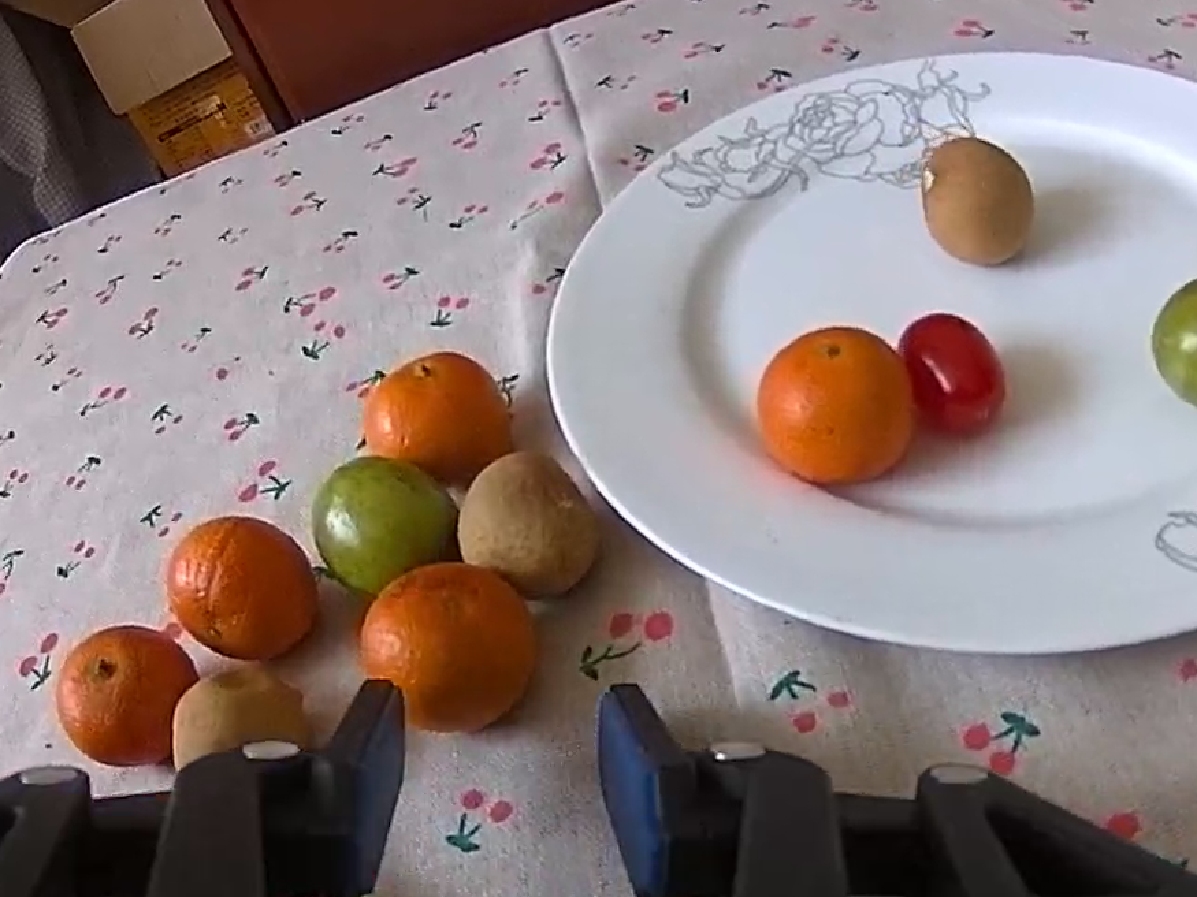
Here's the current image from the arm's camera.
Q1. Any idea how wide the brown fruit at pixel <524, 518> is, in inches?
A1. 1.1 in

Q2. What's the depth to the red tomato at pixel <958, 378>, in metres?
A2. 0.173 m

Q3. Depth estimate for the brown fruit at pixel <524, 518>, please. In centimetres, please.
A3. 18.8 cm

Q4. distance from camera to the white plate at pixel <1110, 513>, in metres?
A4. 0.154 m

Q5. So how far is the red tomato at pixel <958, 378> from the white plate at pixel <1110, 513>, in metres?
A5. 0.038 m

